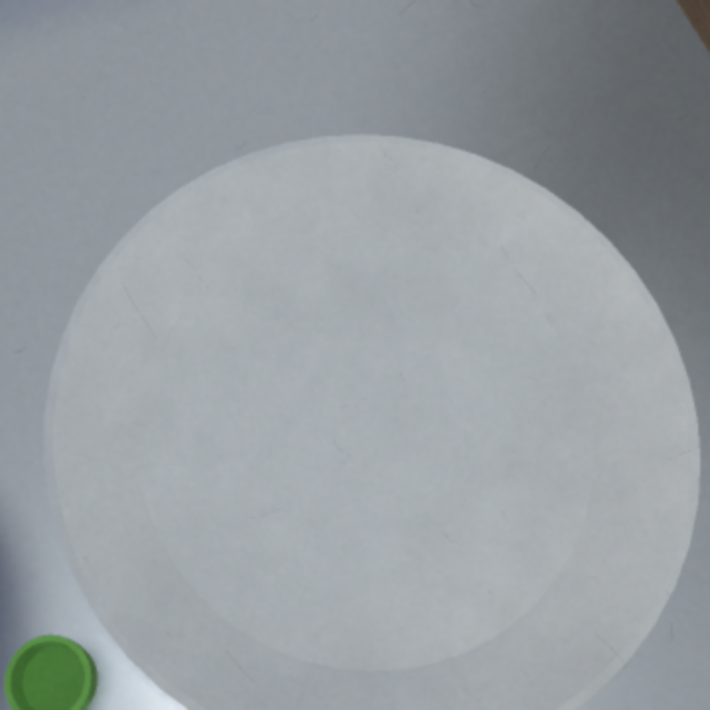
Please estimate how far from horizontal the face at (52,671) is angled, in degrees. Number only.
0
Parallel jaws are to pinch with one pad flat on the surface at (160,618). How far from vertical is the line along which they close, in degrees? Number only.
36
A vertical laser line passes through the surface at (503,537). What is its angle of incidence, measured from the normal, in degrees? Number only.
0
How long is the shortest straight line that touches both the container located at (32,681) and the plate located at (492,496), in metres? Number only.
0.015
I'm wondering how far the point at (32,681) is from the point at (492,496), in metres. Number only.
0.205
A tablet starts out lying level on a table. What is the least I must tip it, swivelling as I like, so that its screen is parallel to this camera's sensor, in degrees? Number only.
20
